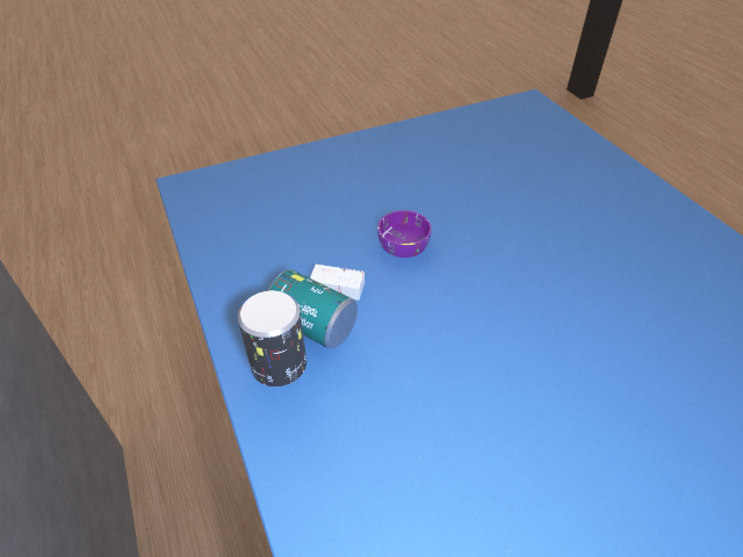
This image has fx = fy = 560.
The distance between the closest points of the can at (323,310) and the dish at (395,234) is 15 centimeters.
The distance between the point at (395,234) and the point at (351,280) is 14 centimeters.
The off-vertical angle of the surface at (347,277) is 90 degrees.
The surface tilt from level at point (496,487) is 0 degrees.
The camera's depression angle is 45 degrees.
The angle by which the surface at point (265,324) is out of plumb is 90 degrees.
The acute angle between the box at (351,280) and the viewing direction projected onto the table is 78 degrees.
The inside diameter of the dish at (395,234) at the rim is 8 centimeters.
